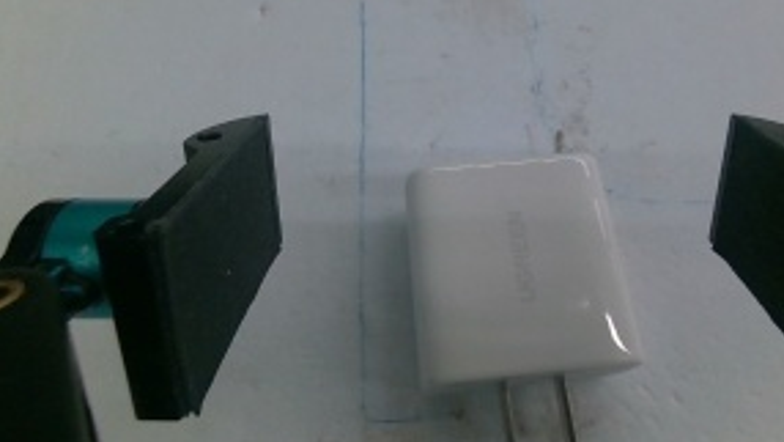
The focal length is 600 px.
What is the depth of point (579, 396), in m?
0.142
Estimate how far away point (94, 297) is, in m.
0.073
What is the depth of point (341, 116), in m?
0.177
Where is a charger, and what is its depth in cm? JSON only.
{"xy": [519, 278], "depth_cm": 12.7}
